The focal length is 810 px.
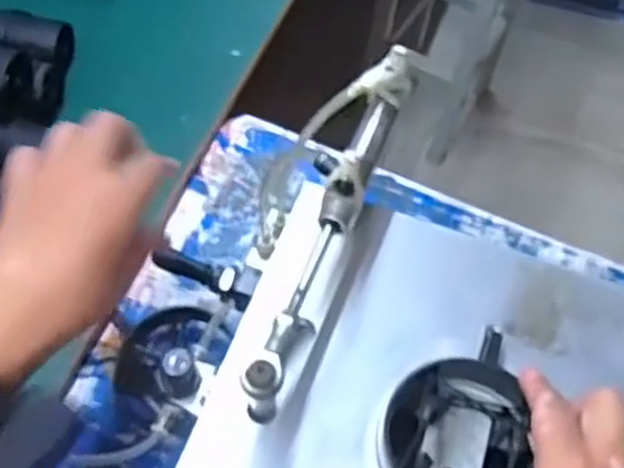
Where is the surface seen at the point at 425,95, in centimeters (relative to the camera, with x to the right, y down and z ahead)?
(24.7, -30.3, 178.1)

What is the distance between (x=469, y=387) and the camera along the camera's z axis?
0.494 metres

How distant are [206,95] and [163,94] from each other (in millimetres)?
43

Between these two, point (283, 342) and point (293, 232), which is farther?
point (293, 232)

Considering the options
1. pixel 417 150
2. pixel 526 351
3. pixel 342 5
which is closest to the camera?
pixel 526 351

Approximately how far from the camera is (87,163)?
46.6cm

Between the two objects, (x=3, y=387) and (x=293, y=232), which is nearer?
(x=3, y=387)

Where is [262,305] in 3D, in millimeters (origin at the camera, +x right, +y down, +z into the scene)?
(-31, 45, 513)

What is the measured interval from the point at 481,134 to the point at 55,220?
1395 millimetres

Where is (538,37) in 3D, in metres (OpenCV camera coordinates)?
(0.521, -0.452, 1.880)

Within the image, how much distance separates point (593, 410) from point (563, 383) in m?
0.066

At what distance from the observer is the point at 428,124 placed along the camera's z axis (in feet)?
5.729

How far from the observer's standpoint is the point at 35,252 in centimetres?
43.1

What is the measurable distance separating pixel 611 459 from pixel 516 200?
136.6 cm

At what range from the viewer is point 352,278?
536 millimetres

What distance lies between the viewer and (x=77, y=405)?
641 mm

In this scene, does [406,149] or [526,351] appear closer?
[526,351]

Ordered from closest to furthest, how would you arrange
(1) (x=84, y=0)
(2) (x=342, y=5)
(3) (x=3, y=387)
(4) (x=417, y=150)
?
(3) (x=3, y=387), (1) (x=84, y=0), (2) (x=342, y=5), (4) (x=417, y=150)

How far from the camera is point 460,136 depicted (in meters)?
1.740

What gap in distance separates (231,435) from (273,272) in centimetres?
11.1

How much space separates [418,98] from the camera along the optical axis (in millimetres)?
1783

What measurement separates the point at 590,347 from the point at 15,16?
24.21 inches

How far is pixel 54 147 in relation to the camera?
47.9cm
